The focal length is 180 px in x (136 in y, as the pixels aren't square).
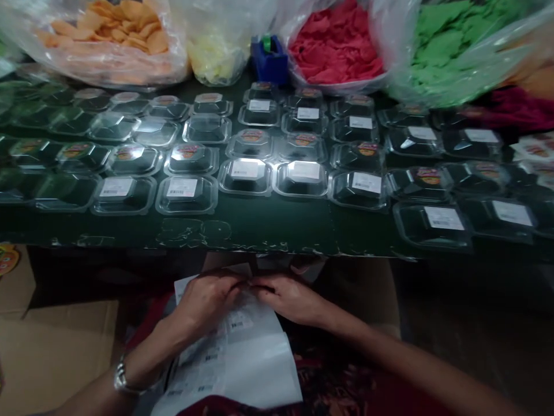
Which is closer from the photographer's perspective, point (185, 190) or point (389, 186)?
point (185, 190)

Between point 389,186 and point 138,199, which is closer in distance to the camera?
point 138,199

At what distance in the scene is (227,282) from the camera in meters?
0.235

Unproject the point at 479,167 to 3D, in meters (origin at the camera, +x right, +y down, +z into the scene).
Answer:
(0.296, -0.080, 0.339)

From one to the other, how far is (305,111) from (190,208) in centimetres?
31.0

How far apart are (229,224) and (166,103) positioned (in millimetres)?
336

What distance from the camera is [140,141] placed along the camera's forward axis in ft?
0.940

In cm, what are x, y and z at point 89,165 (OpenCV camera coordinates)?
(-30.5, -9.2, 23.9)

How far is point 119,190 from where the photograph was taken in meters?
0.209

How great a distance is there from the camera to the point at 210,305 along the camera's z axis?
21.0 centimetres

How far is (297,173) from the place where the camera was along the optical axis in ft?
0.885

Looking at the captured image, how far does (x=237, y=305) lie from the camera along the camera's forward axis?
0.289m

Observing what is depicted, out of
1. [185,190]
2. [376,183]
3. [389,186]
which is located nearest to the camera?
[185,190]

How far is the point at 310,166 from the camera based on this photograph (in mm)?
281

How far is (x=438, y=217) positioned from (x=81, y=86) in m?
0.763

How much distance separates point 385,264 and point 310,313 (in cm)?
26.5

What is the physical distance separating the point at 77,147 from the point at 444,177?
1.942 feet

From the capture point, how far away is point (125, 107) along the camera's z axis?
0.312 metres

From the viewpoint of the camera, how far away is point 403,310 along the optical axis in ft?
3.089

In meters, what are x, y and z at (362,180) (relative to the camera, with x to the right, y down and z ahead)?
(0.115, -0.051, 0.283)

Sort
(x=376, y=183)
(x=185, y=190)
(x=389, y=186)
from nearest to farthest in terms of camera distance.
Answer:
(x=185, y=190)
(x=376, y=183)
(x=389, y=186)

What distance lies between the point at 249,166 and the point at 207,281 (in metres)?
0.223
